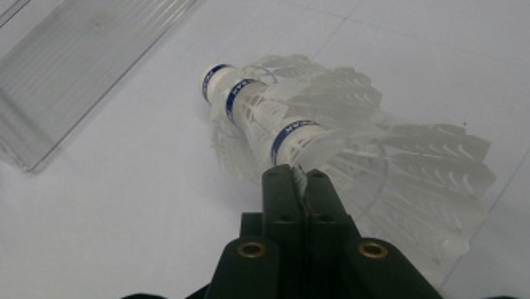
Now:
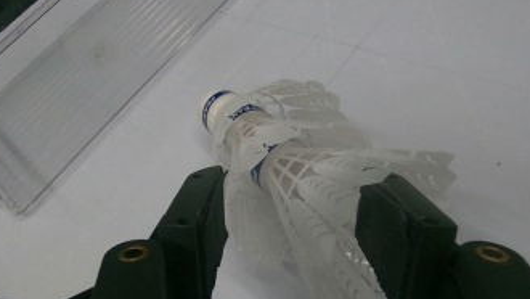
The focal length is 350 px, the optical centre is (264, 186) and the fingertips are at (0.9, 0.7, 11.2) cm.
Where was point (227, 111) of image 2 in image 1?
[225, 87]
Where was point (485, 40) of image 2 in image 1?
[462, 13]
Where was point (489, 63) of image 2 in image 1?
[463, 34]
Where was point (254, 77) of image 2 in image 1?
[249, 48]
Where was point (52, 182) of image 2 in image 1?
[59, 142]
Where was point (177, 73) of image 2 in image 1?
[176, 42]
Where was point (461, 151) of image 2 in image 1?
[434, 113]
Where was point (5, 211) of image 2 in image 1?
[16, 169]
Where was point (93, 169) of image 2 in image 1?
[98, 131]
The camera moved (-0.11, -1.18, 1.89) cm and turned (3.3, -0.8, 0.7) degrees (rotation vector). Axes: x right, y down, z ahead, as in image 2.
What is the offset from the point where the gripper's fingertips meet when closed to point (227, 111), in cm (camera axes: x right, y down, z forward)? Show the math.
In image 1: (225, 87)
Lens distortion: small
Without the rotation = (225, 87) rotated by (-3.3, 0.8, -0.7) degrees = (229, 109)
Shift in x = 229 − 227 = 2 px, too small to triangulate
Estimated depth ≈ 16.7 cm
Right of the camera = (x − centre x) × depth ÷ focal length = (227 − 264) × 16.7 ÷ 350 = -1.8 cm
Down from the camera = (y − centre y) × depth ÷ focal length = (111 − 186) × 16.7 ÷ 350 = -3.6 cm
From the fingertips = (right, down, depth) − fingertips = (-1.8, -3.6, 16.7) − (0.9, 0.7, 11.2) = (-2.7, -4.3, 5.5) cm
Is that point where the fingertips would close? no
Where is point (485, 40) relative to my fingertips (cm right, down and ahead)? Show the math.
In image 1: (462, 13)
Lens distortion: small
Without the rotation = (462, 13) rotated by (-3.3, 0.8, -0.7) degrees = (461, 34)
Shift in x = 461 − 485 = -24 px
Pixels from centre = 461 − 264 = 197 px
Depth = (focal length × move right − pixels from centre × move ahead) ÷ shift = (350 × (-0.11) − 197 × 1.89) ÷ (-24) = (-38.5 − 372.33) ÷ (-24) = -410.83 ÷ (-24) = 17.1 cm
Right of the camera = (x − centre x) × depth ÷ focal length = (485 − 264) × 17.1 ÷ 350 = 10.8 cm
Down from the camera = (y − centre y) × depth ÷ focal length = (40 − 186) × 17.1 ÷ 350 = -7.1 cm
From the fingertips = (right, down, depth) − fingertips = (10.8, -7.1, 17.1) − (0.9, 0.7, 11.2) = (9.9, -7.8, 5.9) cm
Is that point where the fingertips would close? no
